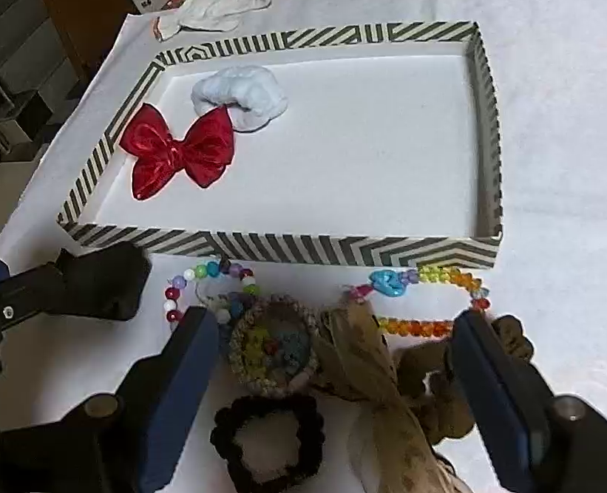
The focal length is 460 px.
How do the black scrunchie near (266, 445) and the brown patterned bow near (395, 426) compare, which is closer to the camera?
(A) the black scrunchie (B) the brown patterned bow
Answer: B
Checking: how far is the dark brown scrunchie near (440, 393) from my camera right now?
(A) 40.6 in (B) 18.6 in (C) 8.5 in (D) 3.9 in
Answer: C
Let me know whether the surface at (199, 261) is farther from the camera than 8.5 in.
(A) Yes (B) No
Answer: A
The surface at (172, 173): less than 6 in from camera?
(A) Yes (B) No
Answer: B
